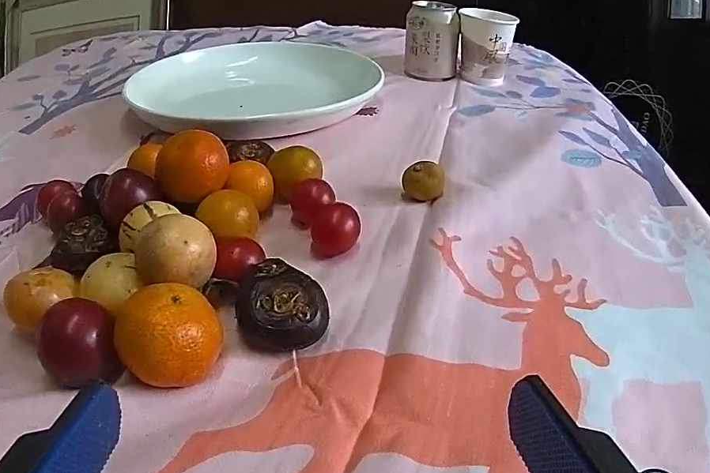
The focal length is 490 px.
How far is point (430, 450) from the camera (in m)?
0.172
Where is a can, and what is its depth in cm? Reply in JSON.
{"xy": [429, 22], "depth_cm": 50.2}
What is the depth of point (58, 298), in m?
0.211
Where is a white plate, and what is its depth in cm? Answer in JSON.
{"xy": [240, 90], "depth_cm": 49.3}
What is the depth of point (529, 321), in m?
0.230
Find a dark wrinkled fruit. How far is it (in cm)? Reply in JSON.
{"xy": [280, 307], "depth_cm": 21.7}
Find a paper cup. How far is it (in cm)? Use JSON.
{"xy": [486, 29], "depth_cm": 48.2}
